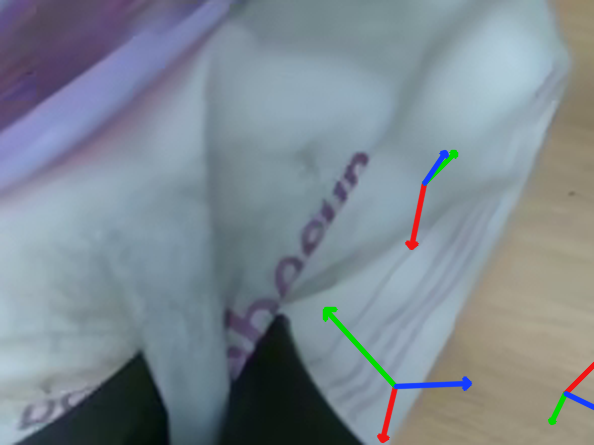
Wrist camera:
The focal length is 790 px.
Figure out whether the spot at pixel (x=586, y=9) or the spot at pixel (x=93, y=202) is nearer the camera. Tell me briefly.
The spot at pixel (x=93, y=202), by the look of it.
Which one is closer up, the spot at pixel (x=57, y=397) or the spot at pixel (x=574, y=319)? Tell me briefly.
It's the spot at pixel (x=57, y=397).
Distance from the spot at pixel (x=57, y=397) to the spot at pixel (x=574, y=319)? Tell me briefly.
Around 0.169 meters.
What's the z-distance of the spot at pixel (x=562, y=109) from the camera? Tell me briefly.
The depth is 0.274 meters.
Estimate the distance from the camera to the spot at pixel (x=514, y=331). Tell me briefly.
About 0.236 meters.
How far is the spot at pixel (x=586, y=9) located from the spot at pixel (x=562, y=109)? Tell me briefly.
Somewhere around 0.051 meters.
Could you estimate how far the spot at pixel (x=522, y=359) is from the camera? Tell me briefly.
0.232 meters.
